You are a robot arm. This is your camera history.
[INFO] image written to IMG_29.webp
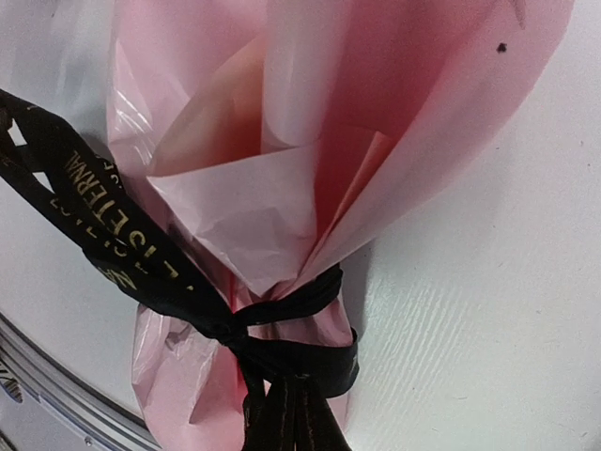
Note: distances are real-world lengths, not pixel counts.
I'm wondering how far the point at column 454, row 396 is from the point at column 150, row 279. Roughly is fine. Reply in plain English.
About 8 inches, straight-line.
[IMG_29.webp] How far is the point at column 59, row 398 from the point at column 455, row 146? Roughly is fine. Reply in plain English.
Somewhere around 17 inches.
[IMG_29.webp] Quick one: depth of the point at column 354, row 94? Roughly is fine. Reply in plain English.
Estimated at 6 inches.
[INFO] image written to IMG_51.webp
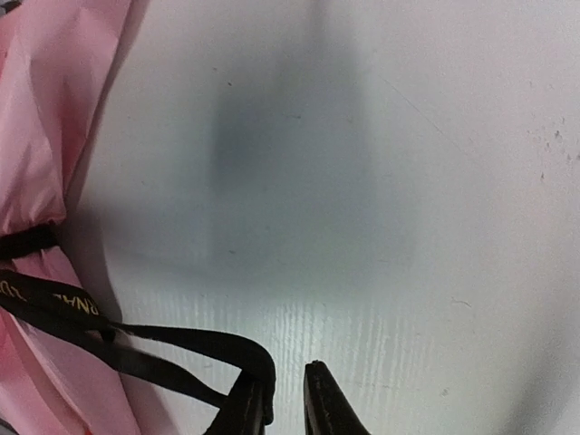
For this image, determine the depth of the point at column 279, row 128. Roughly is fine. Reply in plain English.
Close to 6 inches.
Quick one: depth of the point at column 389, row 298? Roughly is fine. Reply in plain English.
About 6 inches.
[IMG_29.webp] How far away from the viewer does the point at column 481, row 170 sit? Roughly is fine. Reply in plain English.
6 inches.
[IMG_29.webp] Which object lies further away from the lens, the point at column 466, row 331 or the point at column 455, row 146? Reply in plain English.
That would be the point at column 466, row 331.
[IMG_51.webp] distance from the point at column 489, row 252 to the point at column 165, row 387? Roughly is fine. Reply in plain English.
8 inches or so.
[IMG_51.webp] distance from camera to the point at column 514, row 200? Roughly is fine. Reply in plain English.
Somewhere near 6 inches.
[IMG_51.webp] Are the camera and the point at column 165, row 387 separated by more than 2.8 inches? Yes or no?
Yes
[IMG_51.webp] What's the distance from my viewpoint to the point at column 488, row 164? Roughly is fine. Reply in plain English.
About 6 inches from the camera.
